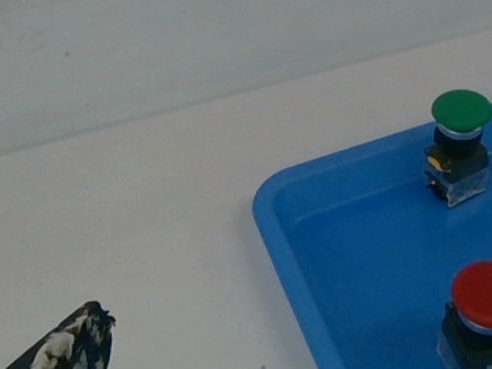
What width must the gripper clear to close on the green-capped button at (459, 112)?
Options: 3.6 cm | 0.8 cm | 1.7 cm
3.6 cm
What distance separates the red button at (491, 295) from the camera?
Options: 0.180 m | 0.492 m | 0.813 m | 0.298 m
0.298 m
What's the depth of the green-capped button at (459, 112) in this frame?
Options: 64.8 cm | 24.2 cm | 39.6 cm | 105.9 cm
39.6 cm
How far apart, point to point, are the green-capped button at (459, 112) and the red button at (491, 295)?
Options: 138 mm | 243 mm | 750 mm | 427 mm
138 mm
